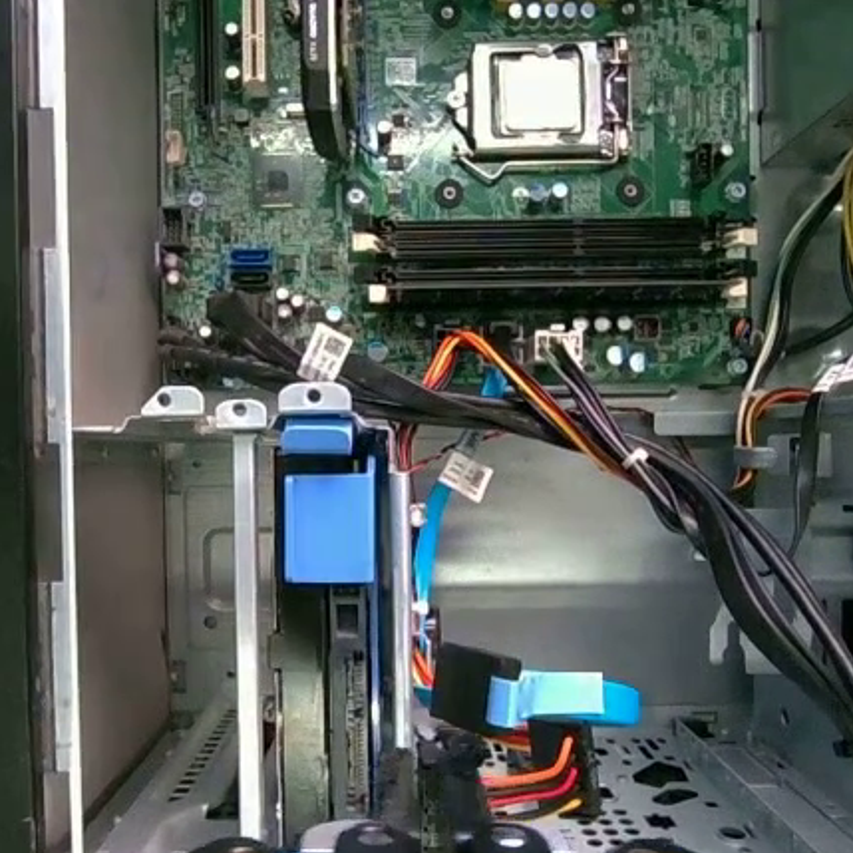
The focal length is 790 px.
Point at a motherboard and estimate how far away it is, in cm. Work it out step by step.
Pixel: (408, 166)
Endpoints: (162, 186), (750, 186)
Size in pixels = 750 − 162 = 588 px
Physical size ≈ 24.3 cm
Depth = focal length × physical size / size in pixels = 790 × 24.3 / 588 = 32.6 cm
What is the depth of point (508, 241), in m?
0.32
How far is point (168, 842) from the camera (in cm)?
21.0
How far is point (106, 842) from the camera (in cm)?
21.2
